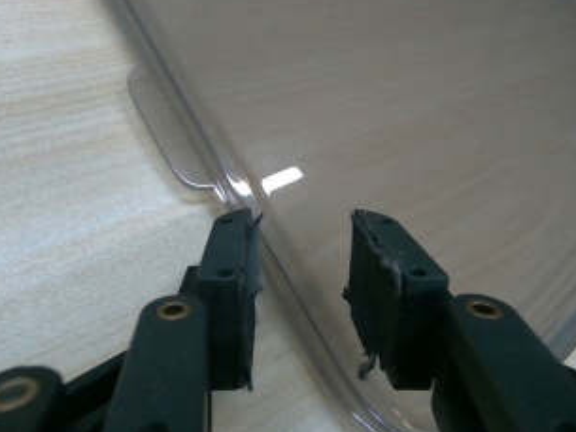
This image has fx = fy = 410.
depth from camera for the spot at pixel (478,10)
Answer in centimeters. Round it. 23
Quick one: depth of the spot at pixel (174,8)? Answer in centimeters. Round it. 14
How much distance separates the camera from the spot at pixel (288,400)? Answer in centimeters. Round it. 10
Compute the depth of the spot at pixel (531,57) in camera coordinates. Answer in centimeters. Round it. 23
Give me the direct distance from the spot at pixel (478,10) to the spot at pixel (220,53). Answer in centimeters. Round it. 17
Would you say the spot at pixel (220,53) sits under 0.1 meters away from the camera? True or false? false
